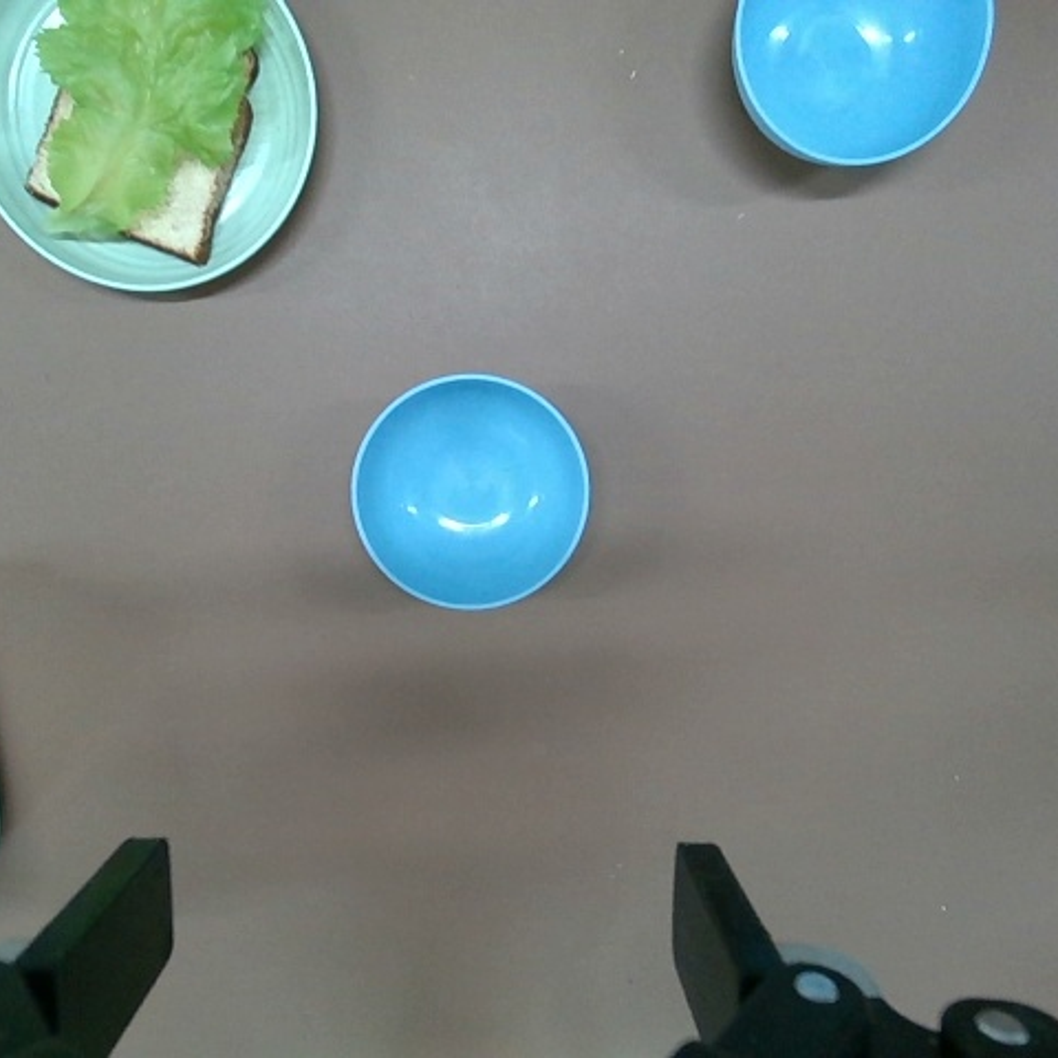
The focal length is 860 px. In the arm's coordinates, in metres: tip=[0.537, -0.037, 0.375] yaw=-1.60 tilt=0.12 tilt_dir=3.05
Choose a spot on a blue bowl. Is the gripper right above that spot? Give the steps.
Blue bowl: pixel (470, 483)
Where the gripper would land: (468, 513)
Gap right in the image ≈ 0.001 m
Gap up in the image ≈ 0.018 m
Image right, in the arm's axes = (cos(yaw), sin(yaw)) = (cos(-1.60), sin(-1.60)) = (-0.029, -1.000)
Image up, in the arm's axes = (-sin(yaw), cos(yaw)) = (1.000, -0.029)
Move = gap right × image right + gap up × image up = 0.001 × (-0.029, -1.000) + 0.018 × (1.000, -0.029) = (0.018, -0.002) m
New position = tip + move = (0.537, -0.037) + (0.018, -0.002) = (0.555, -0.039) m
Distance to move = √(0.018² + (-0.002)²) = 0.018 m
Lined up (within 0.02 m)? 0.018 < 0.02, so yes
